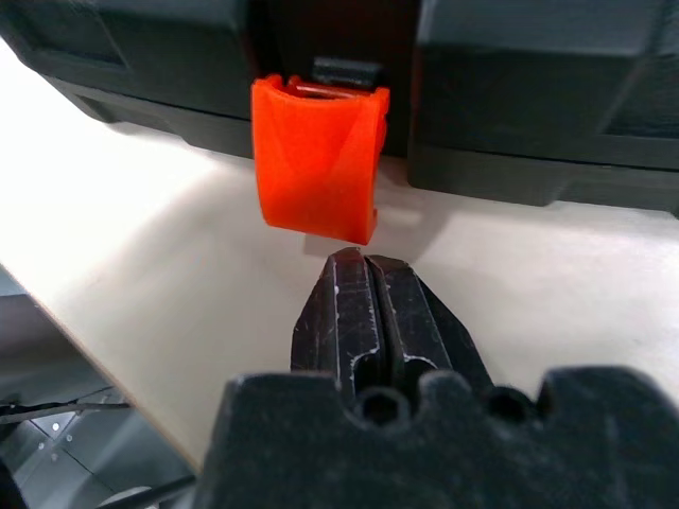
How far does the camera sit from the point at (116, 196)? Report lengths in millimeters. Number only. 138
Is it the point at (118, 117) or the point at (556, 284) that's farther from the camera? point at (118, 117)
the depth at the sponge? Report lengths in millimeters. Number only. No sponge visible.
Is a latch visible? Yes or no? Yes.
